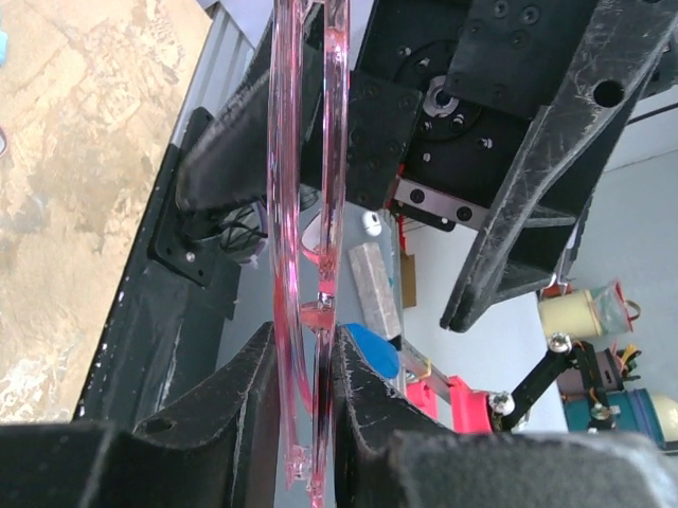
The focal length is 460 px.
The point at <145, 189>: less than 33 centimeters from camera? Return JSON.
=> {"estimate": false}
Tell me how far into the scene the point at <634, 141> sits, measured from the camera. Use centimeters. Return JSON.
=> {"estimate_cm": 259.3}
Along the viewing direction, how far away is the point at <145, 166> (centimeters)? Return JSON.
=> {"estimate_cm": 41.8}
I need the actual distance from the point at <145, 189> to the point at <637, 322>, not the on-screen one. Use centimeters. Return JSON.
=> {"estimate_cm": 254.8}
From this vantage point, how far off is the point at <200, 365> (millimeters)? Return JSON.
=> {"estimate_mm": 402}
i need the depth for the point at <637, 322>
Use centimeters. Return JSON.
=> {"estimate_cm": 229.0}
